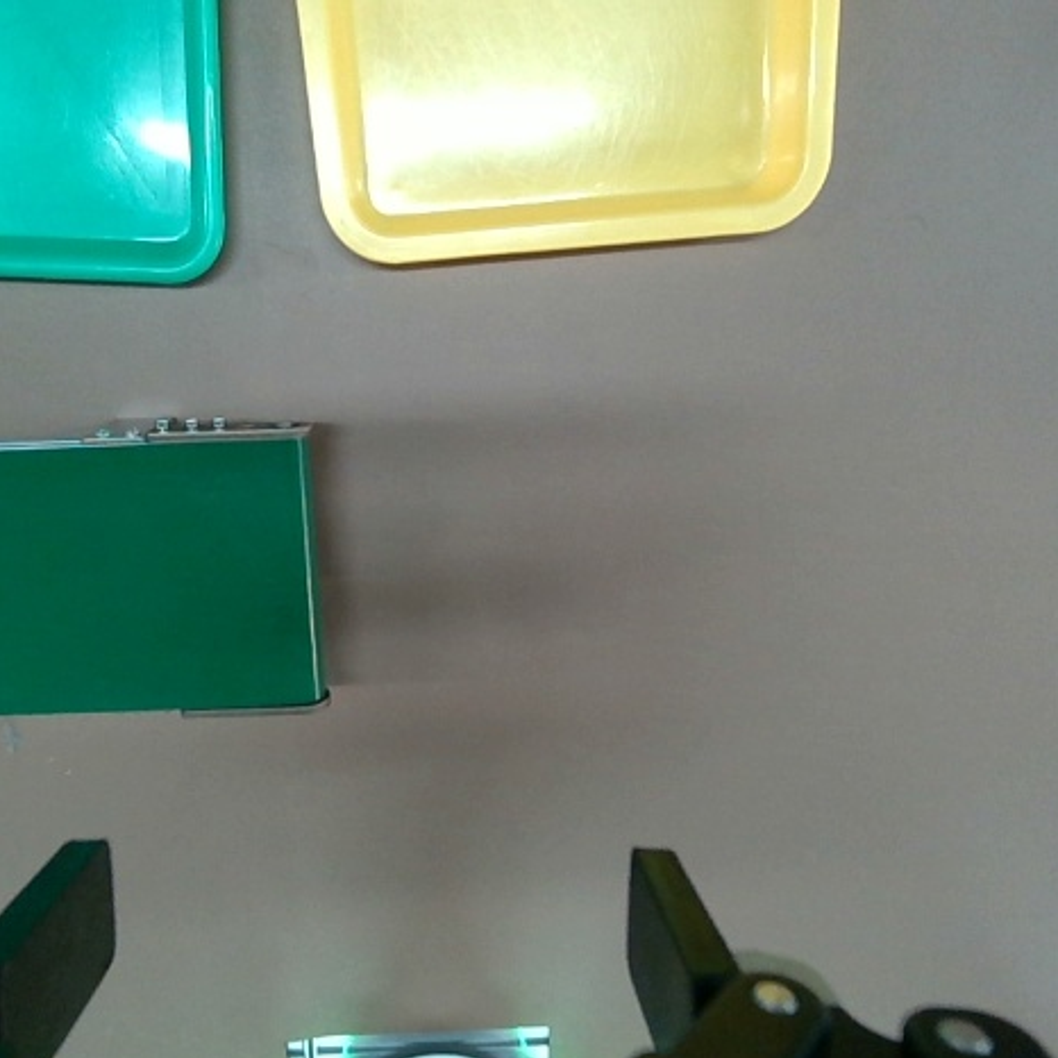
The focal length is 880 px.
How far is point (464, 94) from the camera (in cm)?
45.8
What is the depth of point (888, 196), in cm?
48.0
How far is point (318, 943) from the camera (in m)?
0.624
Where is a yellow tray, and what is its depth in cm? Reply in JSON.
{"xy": [484, 126], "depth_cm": 46.3}
